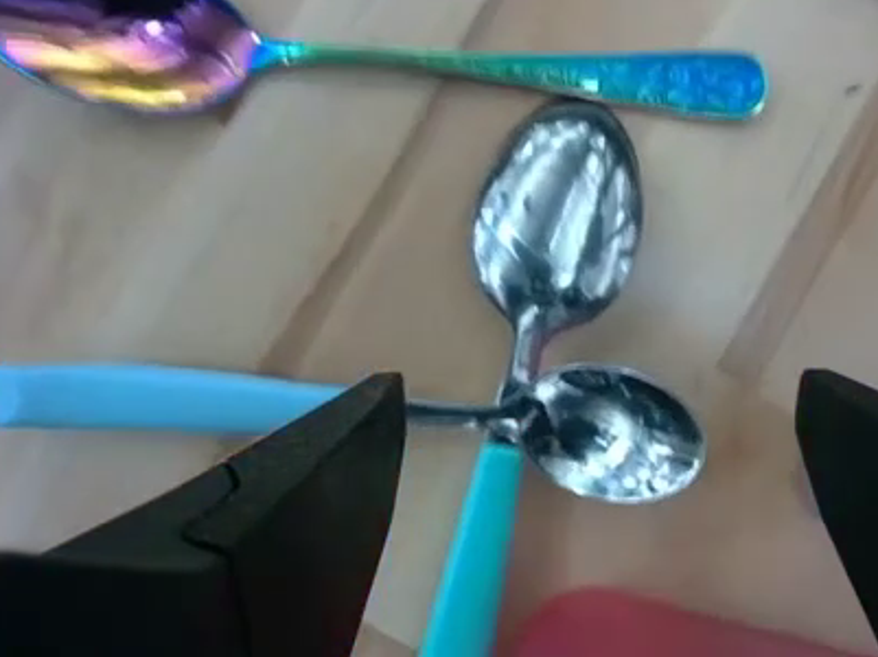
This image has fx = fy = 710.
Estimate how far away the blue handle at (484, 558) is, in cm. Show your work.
True size ≈ 1.3 cm
Edge pixels: (450, 550), (505, 564)
Size in pixels = √((505 - 450)² + (564 - 550)²) = 57 px
Depth = focal length · true size / size in pixels = 710 · 1.3 / 57 = 16.2 cm
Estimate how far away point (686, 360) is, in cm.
17.7
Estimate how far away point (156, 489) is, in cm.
16.7
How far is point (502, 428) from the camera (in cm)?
16.2
